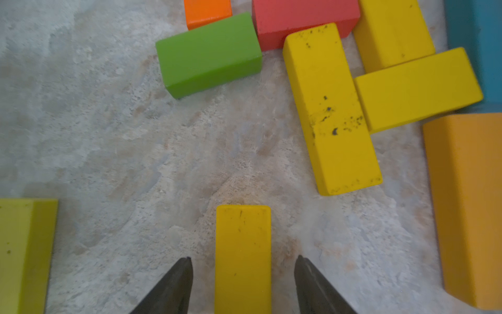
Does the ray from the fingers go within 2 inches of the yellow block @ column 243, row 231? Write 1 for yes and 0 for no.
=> 1
